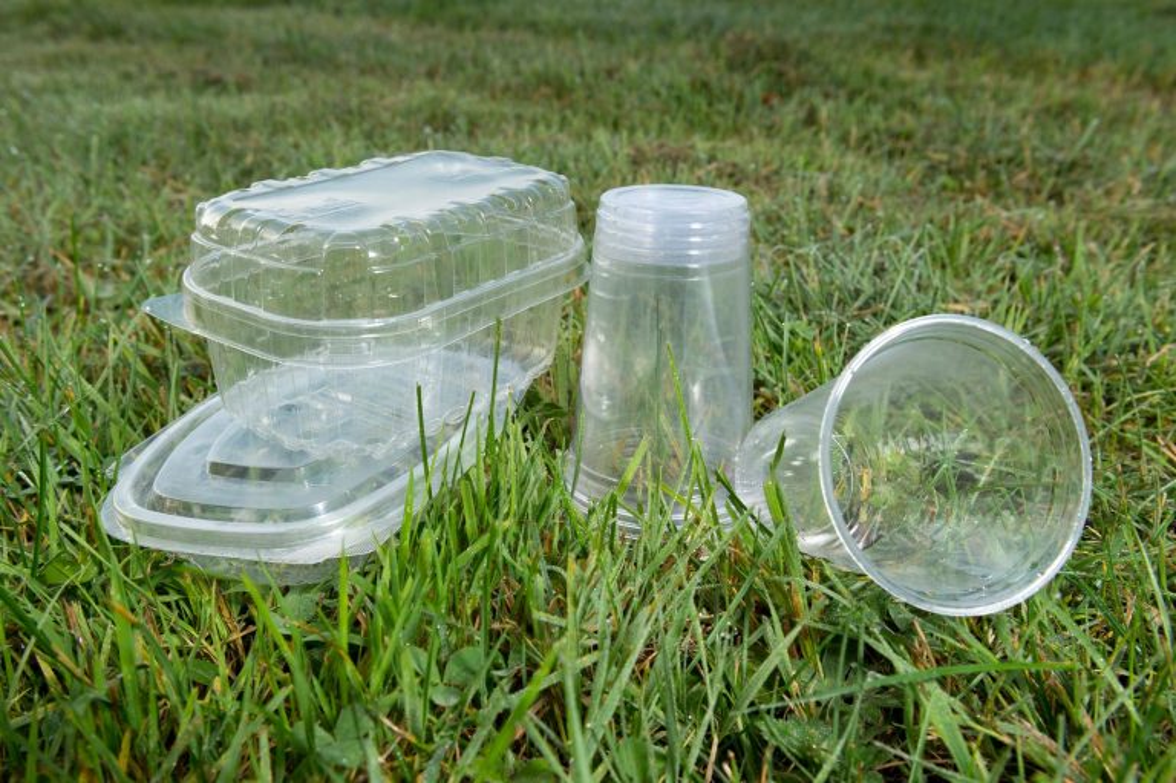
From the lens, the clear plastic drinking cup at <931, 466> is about forty-seven centimetres away.
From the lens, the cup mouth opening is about thirty-nine centimetres away.
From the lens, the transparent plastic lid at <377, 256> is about forty-three centimetres away.
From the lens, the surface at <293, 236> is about forty-three centimetres away.
